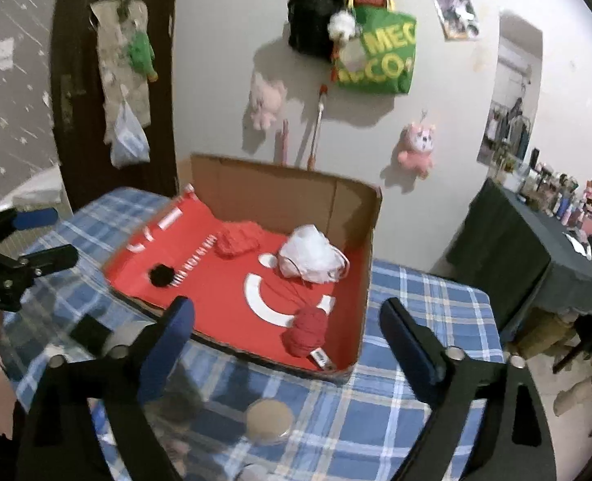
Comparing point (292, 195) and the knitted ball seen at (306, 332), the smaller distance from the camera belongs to the knitted ball seen at (306, 332).
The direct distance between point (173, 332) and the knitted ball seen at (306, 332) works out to 9 inches.
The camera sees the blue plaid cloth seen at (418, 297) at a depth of 15 inches.
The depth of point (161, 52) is 39 inches.
